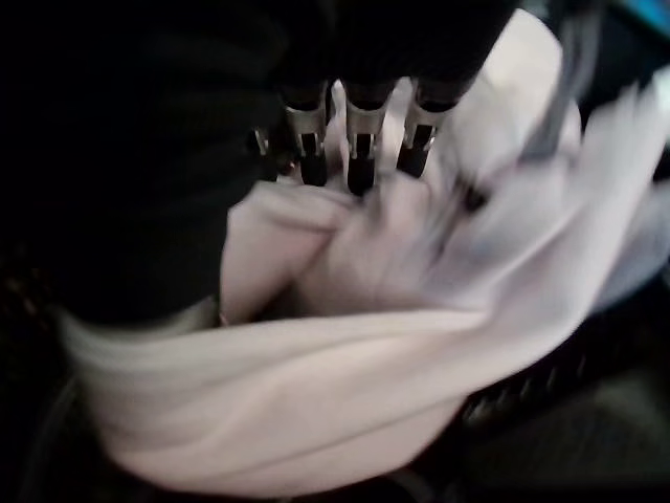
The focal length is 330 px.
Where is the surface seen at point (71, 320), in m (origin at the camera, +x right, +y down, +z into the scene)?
(-0.075, 0.016, 0.099)

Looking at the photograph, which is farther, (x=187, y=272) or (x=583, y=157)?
(x=583, y=157)

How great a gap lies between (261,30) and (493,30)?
0.148 ft

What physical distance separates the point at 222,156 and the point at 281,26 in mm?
25

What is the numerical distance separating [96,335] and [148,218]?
0.179 feet

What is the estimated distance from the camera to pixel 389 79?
7.1 centimetres

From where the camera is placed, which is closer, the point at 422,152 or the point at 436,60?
the point at 436,60

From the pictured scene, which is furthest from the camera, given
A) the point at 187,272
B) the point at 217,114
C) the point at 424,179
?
the point at 424,179

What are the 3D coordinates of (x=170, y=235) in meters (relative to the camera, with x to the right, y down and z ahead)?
(-0.034, -0.007, 0.073)

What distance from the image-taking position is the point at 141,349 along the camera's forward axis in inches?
3.85

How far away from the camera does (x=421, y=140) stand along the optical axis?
4.25 inches

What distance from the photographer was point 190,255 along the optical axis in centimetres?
8.1

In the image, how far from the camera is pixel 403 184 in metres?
0.118

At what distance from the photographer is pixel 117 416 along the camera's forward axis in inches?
4.00

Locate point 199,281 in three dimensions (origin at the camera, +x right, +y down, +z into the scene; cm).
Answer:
(-3.5, 0.4, 9.5)

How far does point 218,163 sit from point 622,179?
139 millimetres

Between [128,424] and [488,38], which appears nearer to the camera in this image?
[488,38]

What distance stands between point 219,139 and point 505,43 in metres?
0.150

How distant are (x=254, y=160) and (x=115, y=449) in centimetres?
9.8

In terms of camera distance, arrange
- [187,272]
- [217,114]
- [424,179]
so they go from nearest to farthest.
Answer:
[217,114], [187,272], [424,179]

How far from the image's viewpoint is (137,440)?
102 mm

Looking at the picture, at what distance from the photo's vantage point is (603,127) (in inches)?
4.97

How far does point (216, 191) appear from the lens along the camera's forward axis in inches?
2.74
